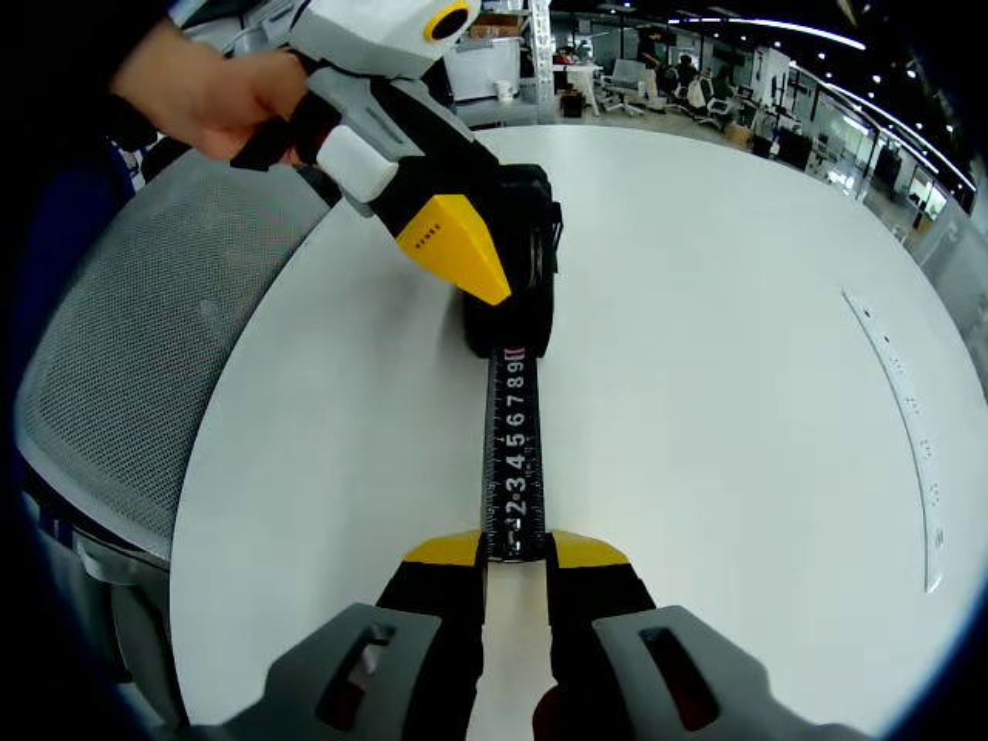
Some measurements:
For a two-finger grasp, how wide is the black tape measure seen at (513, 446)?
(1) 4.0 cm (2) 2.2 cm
(2)
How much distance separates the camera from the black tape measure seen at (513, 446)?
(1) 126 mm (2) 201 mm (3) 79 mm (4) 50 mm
(1)
